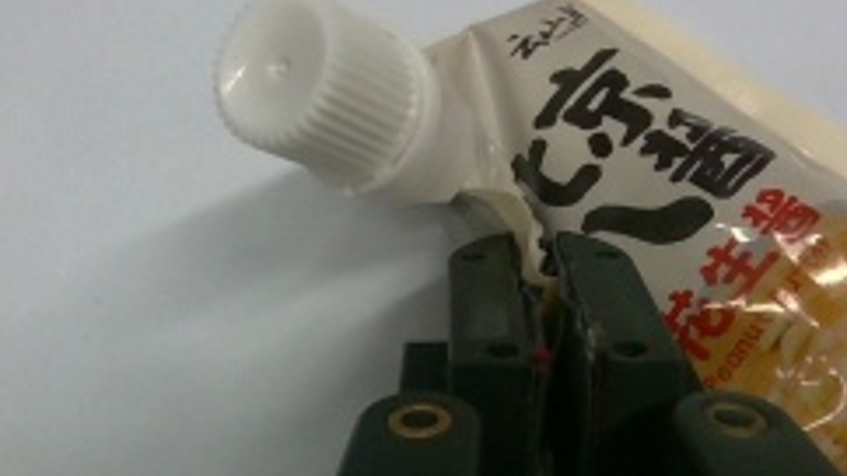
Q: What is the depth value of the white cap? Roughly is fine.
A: about 8 cm
